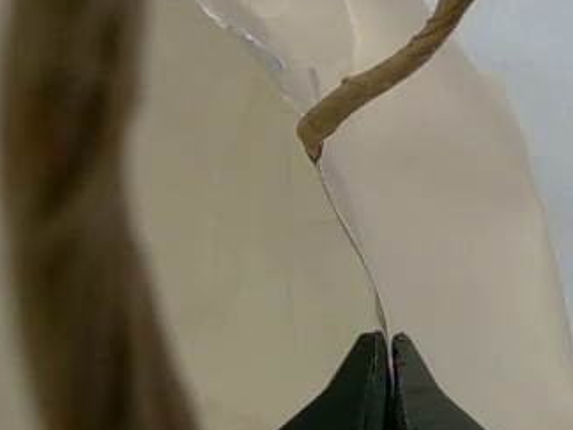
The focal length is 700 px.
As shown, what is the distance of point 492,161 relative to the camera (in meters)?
0.420

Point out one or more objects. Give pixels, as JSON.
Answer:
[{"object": "cord handle", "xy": [78, 259]}]

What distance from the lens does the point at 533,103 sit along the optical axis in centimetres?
43.1

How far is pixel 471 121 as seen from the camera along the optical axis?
428 mm

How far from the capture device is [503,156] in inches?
16.65

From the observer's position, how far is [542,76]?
43.6 cm

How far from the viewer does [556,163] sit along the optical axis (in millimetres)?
419

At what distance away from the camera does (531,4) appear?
0.451m

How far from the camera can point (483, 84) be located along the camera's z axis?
436mm
